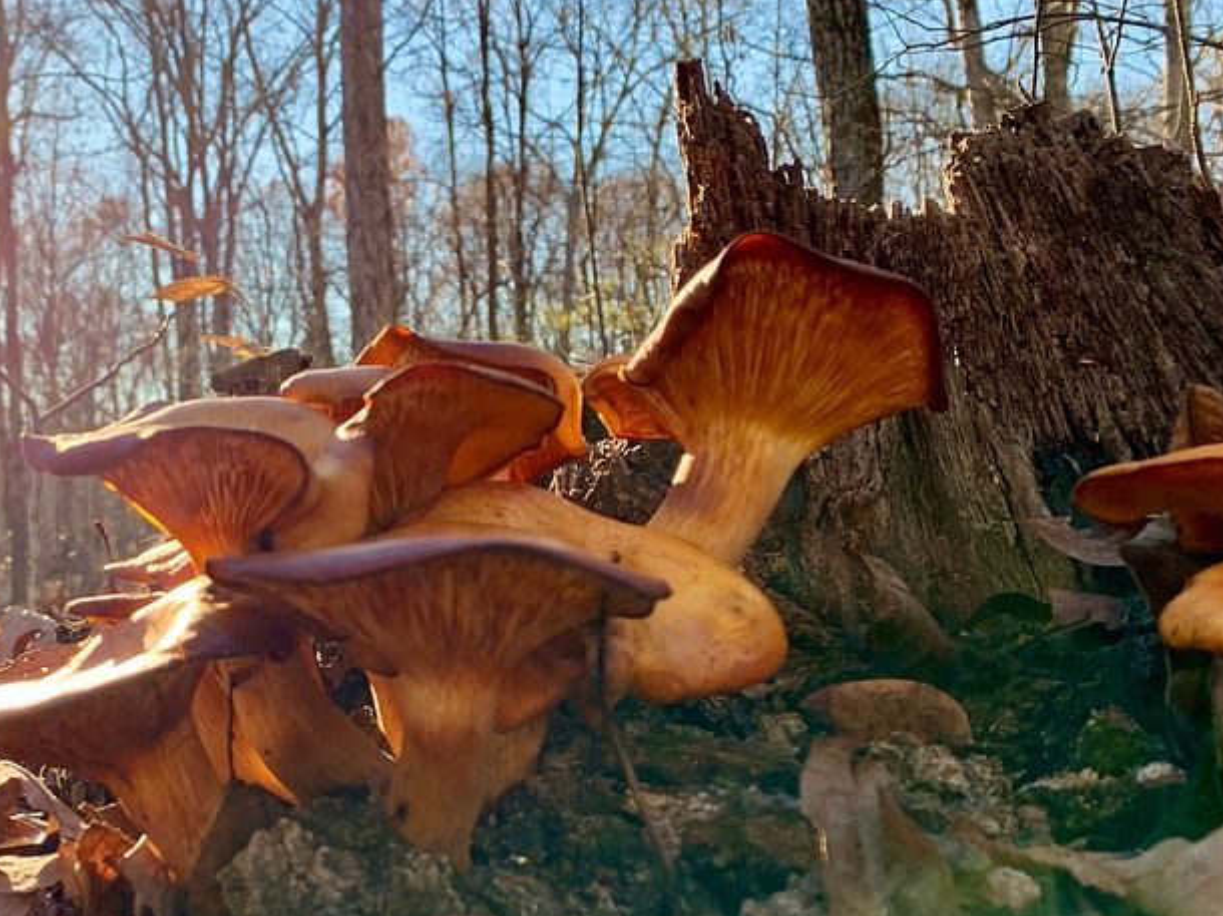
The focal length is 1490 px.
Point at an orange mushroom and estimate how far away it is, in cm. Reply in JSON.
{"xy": [452, 652], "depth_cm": 32.9}
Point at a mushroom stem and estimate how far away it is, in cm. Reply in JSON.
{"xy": [452, 760], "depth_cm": 34.7}
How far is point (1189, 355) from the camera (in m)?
0.482
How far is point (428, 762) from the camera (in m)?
0.351
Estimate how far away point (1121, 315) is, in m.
0.485
